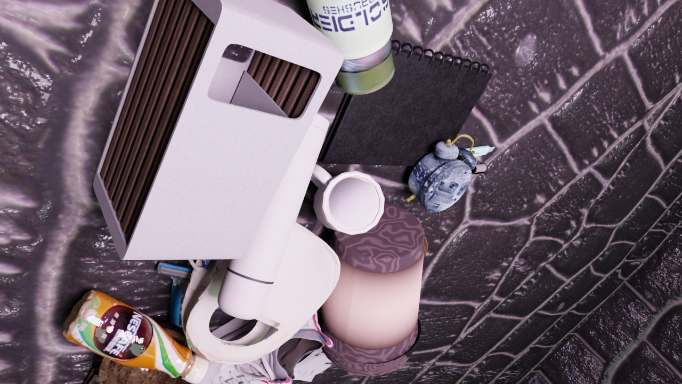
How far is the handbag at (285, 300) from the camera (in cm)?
62.5
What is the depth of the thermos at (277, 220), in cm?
51.6
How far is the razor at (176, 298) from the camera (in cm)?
63.1
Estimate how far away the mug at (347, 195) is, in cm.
61.7
